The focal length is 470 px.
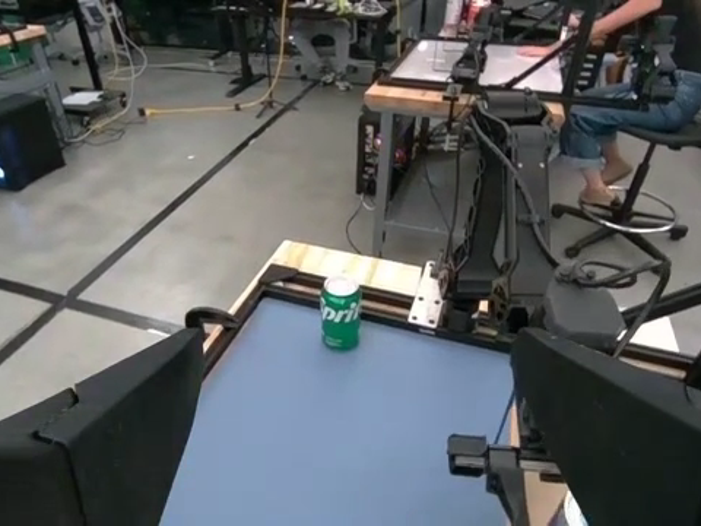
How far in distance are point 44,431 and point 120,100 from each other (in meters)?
4.858

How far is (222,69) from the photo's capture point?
5.014 metres

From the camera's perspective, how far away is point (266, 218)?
2.721 m

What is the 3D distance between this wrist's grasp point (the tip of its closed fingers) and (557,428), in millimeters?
43

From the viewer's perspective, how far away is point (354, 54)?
4486mm

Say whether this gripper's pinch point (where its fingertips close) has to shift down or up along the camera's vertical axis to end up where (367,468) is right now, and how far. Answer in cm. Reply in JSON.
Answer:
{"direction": "down", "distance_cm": 25.5}

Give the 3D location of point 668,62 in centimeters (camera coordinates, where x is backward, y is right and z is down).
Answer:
(-163.4, 105.1, -66.7)

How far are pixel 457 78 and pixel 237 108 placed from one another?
289.1 cm

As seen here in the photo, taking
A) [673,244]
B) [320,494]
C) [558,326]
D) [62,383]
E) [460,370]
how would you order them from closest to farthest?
[558,326]
[320,494]
[460,370]
[62,383]
[673,244]

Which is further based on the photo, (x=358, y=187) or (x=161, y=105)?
(x=161, y=105)

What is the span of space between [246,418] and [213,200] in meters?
2.374

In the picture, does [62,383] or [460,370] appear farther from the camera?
[62,383]

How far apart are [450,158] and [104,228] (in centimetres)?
200.4

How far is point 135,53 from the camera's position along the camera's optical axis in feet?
16.902

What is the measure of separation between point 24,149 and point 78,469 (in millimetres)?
3572

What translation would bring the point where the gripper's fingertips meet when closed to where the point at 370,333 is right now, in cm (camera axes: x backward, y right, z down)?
(-71.8, 3.0, 10.4)

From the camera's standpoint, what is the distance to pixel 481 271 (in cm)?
72.9

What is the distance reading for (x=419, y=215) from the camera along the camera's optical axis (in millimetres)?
2178

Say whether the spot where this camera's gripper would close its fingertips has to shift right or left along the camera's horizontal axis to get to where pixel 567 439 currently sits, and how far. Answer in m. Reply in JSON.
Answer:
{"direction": "right", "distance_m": 0.038}

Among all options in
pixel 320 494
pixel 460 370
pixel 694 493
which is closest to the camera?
pixel 694 493

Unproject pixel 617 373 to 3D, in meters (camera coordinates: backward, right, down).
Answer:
(-0.082, 0.045, 0.019)

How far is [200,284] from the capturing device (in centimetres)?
223.0

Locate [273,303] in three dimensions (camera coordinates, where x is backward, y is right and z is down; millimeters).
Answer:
(-877, -145, 75)

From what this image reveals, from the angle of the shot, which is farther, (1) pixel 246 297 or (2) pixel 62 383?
(2) pixel 62 383

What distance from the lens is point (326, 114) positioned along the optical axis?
13.415 feet

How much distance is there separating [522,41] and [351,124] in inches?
75.62

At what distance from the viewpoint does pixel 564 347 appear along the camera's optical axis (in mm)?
96
